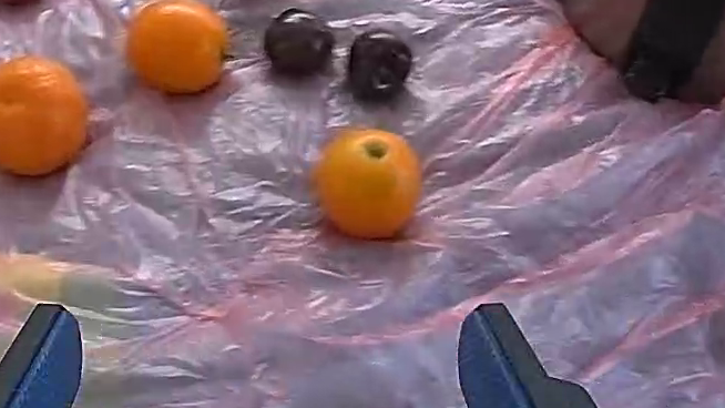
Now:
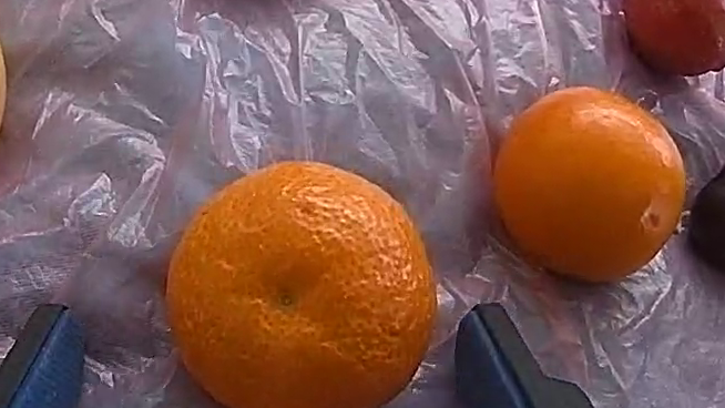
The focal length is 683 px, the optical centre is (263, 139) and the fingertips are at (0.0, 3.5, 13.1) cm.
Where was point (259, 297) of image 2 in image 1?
out of view
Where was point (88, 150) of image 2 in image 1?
out of view
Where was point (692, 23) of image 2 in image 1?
out of view
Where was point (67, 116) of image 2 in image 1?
out of view
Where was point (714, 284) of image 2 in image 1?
[287, 82]
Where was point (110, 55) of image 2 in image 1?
out of view
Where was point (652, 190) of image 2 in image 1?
[199, 41]
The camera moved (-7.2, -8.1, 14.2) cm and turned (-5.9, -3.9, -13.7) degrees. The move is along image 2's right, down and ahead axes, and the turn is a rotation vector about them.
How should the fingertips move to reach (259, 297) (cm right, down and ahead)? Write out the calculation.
Same point in image 1: out of view, so can't triangulate
Estimated depth ~ 9.9 cm
Right of the camera = (x - centre x) * depth / focal length = (259 - 263) * 9.9 / 683 = -0.1 cm
Down from the camera = (y - centre y) * depth / focal length = (297 - 139) * 9.9 / 683 = 2.3 cm
From the fingertips = (right, down, depth) - fingertips = (-0.1, 2.3, 9.9) - (0.0, 3.5, 13.1) = (-0.1, -1.2, -3.2) cm
Between the fingers? no
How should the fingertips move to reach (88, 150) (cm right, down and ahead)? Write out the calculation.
Same point in image 1: out of view, so can't triangulate
Estimated depth ~ 13.4 cm
Right of the camera = (x - centre x) * depth / focal length = (88 - 263) * 13.4 / 683 = -3.4 cm
Down from the camera = (y - centre y) * depth / focal length = (150 - 139) * 13.4 / 683 = 0.2 cm
From the fingertips = (right, down, depth) - fingertips = (-3.4, 0.2, 13.4) - (0.0, 3.5, 13.1) = (-3.4, -3.3, 0.3) cm
Between the fingers? no
